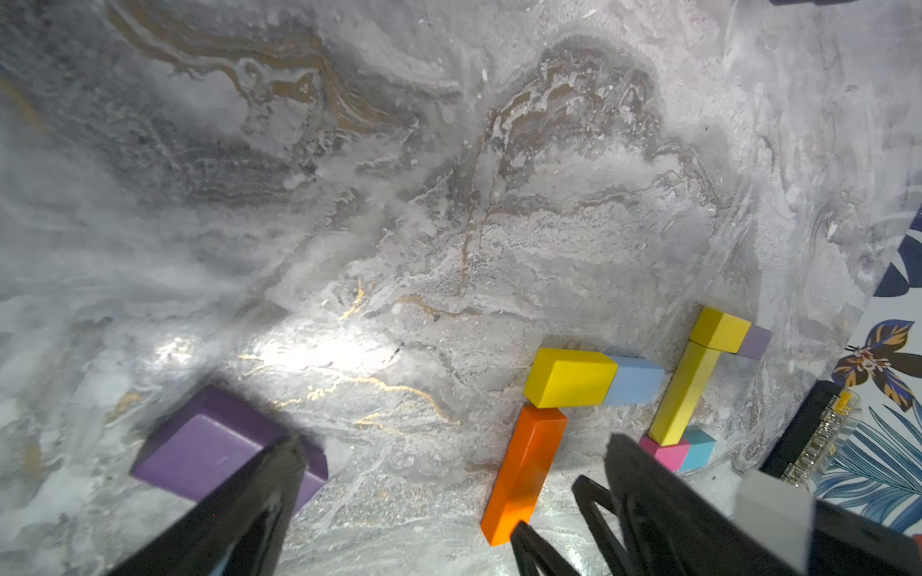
Prompt: Which of the orange block @ (542, 423) or the small light blue block @ (638, 377) is nearest the gripper's fingertips?
a. the small light blue block
b. the orange block
Response: b

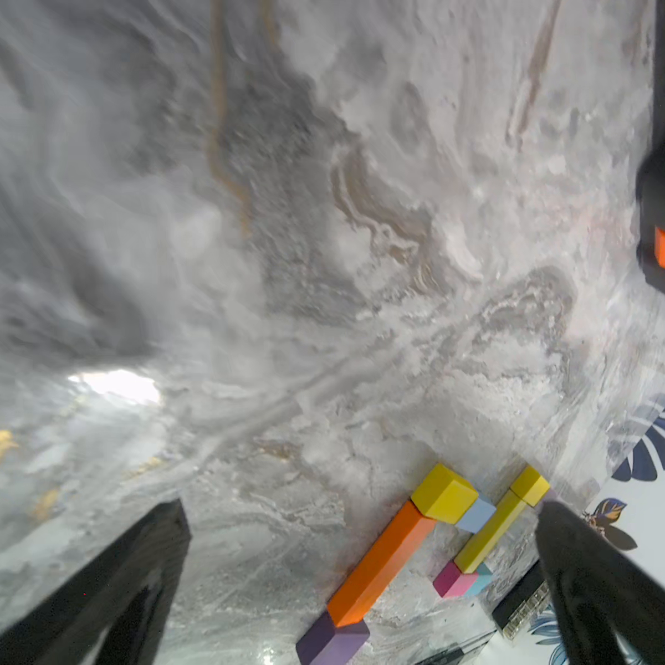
Prompt: Which of the small yellow block @ (445, 495) or the light blue block @ (475, 518) is nearest the gripper's fingertips?
a. the light blue block
b. the small yellow block
Response: b

